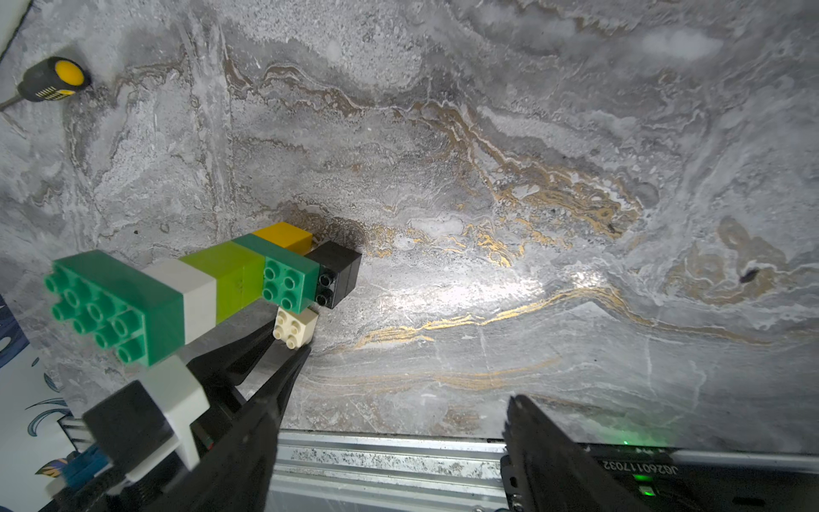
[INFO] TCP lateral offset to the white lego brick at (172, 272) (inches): left: 5.0
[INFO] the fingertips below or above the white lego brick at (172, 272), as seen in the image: below
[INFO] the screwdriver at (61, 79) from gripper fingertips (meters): 0.399
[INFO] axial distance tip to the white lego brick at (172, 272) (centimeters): 7.5
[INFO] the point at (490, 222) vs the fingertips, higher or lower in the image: higher
